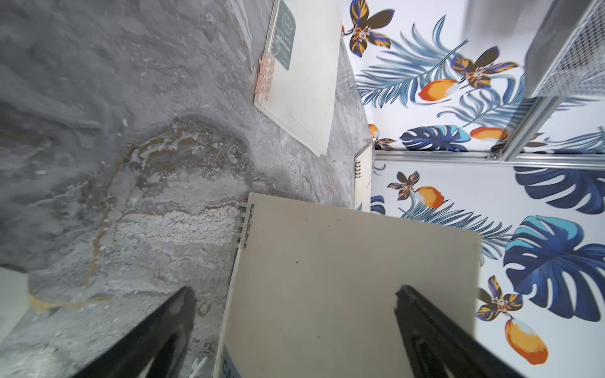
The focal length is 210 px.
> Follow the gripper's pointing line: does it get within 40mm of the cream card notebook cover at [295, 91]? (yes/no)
no
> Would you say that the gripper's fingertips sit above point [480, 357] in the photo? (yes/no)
yes
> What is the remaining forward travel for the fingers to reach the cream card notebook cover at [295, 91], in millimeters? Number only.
239
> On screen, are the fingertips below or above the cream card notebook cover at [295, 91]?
below
